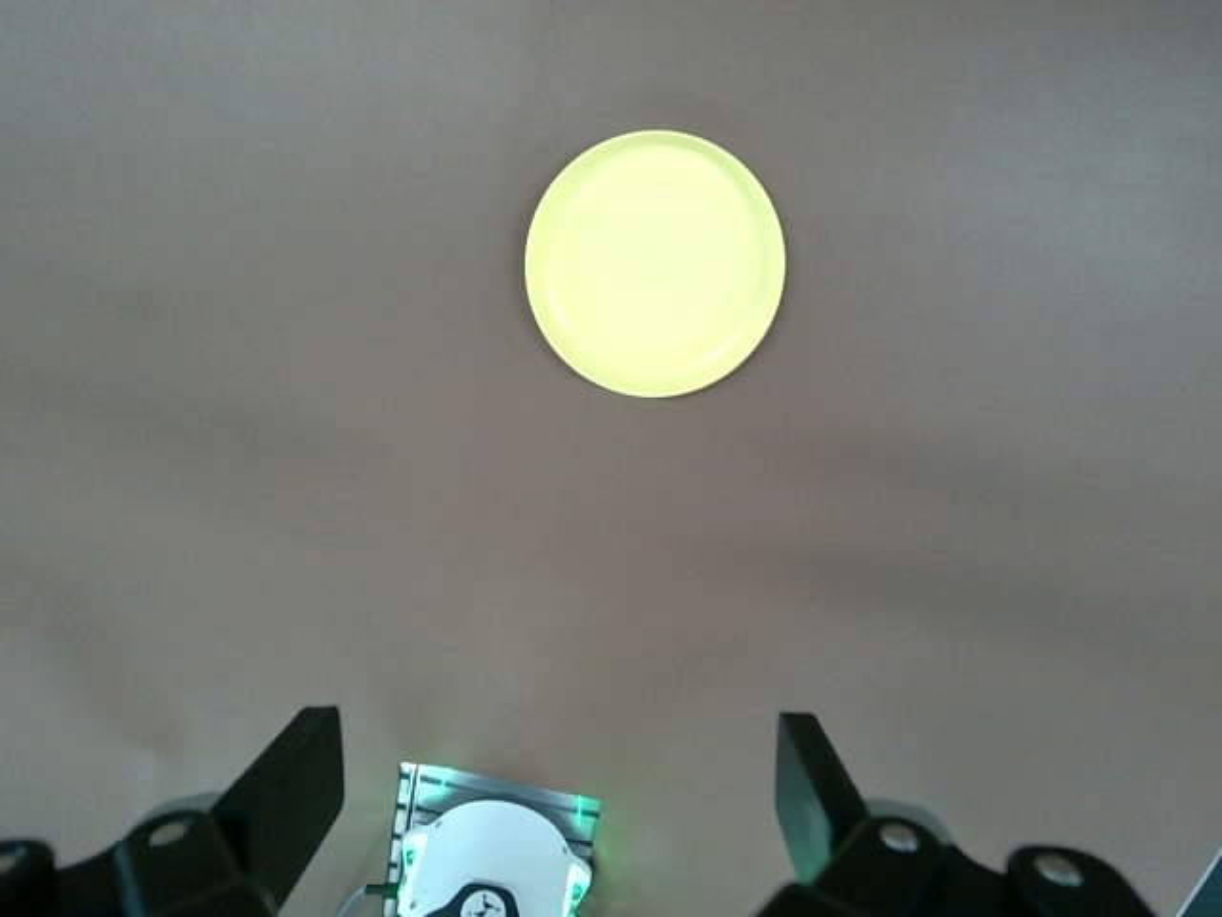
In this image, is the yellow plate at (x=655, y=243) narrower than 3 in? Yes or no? no
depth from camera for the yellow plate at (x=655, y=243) 53.5 cm
